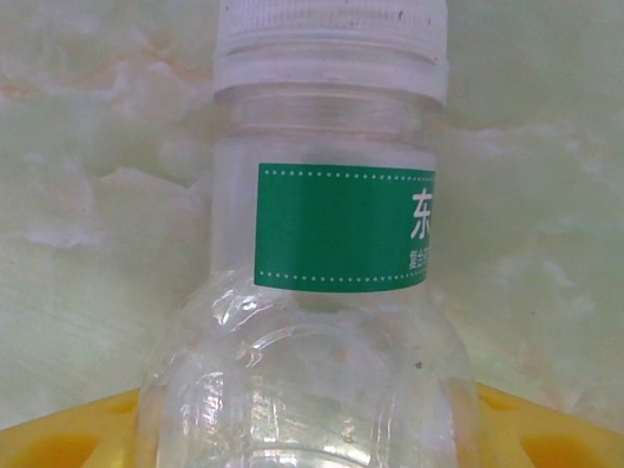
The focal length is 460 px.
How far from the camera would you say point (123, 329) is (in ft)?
0.413

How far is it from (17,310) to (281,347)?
0.095 meters

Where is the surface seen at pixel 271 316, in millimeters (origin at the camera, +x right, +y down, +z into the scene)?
(-7, 14, 76)

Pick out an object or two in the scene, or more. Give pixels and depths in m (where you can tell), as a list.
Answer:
- green label [334,230]: 0.077 m
- clear bottle [321,305]

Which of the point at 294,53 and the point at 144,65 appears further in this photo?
the point at 144,65

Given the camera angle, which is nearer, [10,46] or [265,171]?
[265,171]

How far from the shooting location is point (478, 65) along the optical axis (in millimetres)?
112

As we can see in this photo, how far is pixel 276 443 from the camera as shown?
69 mm

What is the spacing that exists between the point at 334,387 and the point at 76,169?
0.303 ft

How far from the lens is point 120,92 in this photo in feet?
0.387

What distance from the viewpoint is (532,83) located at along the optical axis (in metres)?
0.112

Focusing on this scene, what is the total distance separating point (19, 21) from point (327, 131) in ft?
0.309

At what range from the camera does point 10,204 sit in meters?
0.123

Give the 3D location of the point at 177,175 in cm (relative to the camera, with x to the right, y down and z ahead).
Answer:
(-3.5, -1.5, 12.0)

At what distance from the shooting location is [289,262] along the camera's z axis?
7.8cm

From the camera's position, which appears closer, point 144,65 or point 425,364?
point 425,364

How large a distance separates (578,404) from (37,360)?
148mm

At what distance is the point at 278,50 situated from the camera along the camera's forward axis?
3.34 inches
